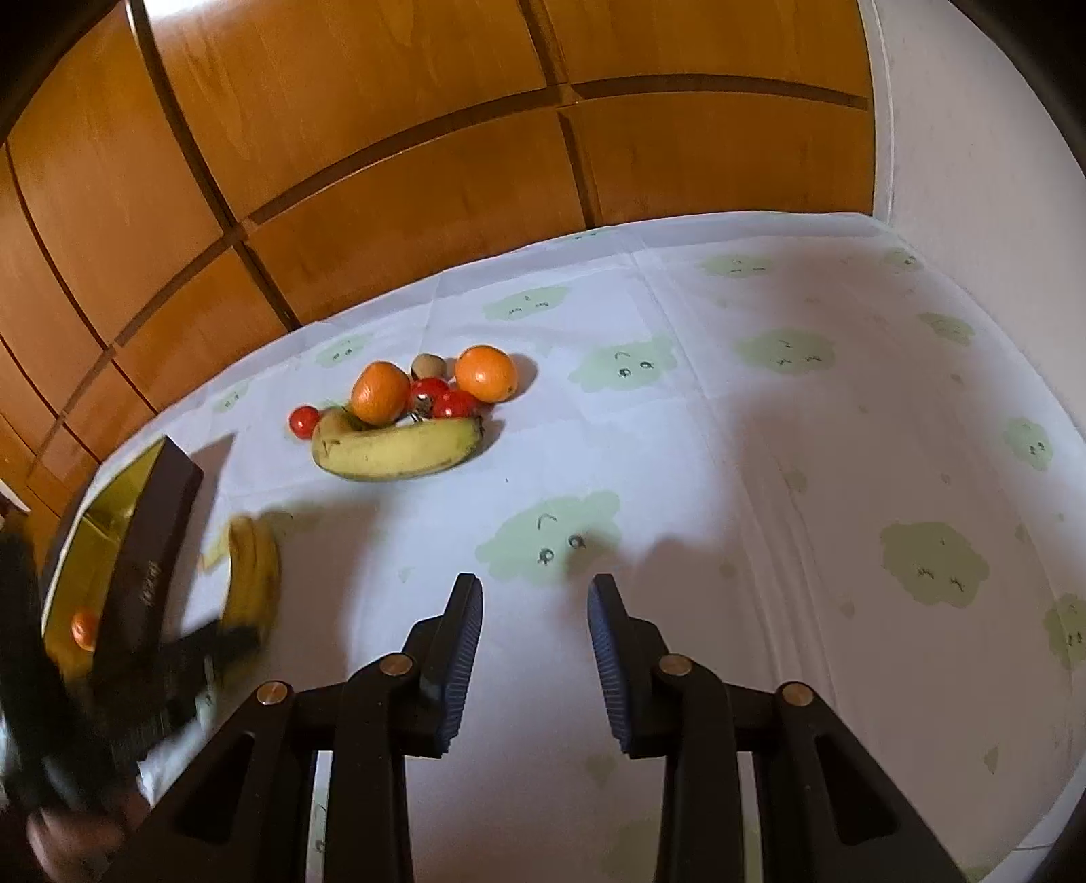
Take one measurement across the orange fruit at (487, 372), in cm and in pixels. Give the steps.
Actual size ≈ 3.1 cm
Edge pixels: (473, 395), (502, 351)
Apparent size = √((502 - 473)² + (395 - 351)²) = 53 px
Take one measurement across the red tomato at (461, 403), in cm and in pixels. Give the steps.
Actual size ≈ 2.7 cm
Edge pixels: (434, 403), (479, 403)
Apparent size = 479 - 434 = 45 px
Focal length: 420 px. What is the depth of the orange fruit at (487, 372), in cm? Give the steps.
Depth = focal length · actual size / apparent size = 420 · 3.1 / 53 = 24.6 cm
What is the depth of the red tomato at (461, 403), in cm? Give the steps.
Depth = focal length · actual size / apparent size = 420 · 2.7 / 45 = 25.2 cm
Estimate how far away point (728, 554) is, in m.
0.16
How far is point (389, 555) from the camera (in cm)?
20.2
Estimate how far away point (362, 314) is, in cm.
39.0
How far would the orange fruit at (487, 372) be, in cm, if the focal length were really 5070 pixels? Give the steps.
Depth = focal length · actual size / apparent size = 5070 · 3.1 / 53 = 296.5 cm
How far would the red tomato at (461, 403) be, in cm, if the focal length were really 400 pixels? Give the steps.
Depth = focal length · actual size / apparent size = 400 · 2.7 / 45 = 24.0 cm
